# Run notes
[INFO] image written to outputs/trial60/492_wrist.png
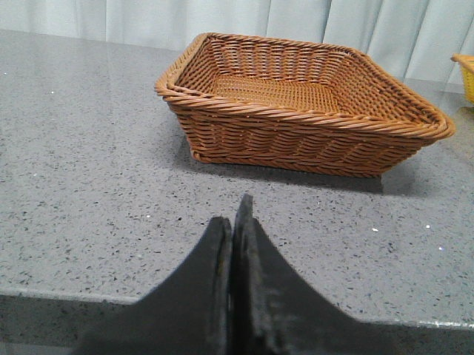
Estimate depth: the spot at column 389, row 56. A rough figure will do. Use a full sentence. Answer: Along the camera's viewing axis, the spot at column 389, row 56 is 30 in out.
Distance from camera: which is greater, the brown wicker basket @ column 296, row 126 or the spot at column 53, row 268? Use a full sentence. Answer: Depth comparison of the brown wicker basket @ column 296, row 126 and the spot at column 53, row 268: the farther is the brown wicker basket @ column 296, row 126.
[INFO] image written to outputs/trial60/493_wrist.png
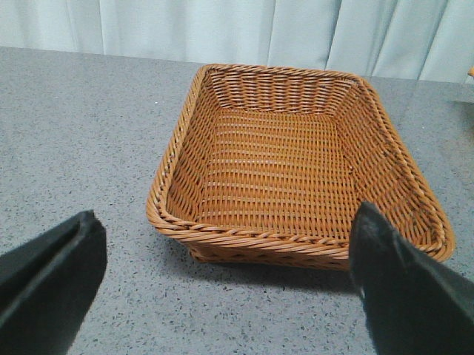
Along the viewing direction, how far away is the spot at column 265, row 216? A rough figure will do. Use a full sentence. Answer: Along the camera's viewing axis, the spot at column 265, row 216 is 14 in out.
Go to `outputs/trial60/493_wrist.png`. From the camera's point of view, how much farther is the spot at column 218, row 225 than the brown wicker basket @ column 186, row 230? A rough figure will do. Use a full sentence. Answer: The additional distance from the camera to the spot at column 218, row 225, beyond the brown wicker basket @ column 186, row 230, is 3 in.
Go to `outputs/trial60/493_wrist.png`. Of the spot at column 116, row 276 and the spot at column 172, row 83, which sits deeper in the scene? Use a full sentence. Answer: Between the spot at column 116, row 276 and the spot at column 172, row 83, the object deeper in the scene is the spot at column 172, row 83.
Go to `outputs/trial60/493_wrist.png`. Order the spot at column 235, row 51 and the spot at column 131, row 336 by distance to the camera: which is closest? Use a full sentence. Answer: In the comparison between the spot at column 235, row 51 and the spot at column 131, row 336, the closer to the camera is the spot at column 131, row 336.
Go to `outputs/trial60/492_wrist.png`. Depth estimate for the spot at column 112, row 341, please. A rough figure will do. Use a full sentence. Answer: The z-distance from the camera to the spot at column 112, row 341 is 2 in.
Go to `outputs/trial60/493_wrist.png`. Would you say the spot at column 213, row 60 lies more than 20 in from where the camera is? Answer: Yes
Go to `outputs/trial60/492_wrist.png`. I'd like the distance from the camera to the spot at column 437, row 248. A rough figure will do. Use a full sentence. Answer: The spot at column 437, row 248 appears at a camera distance of 10 in.
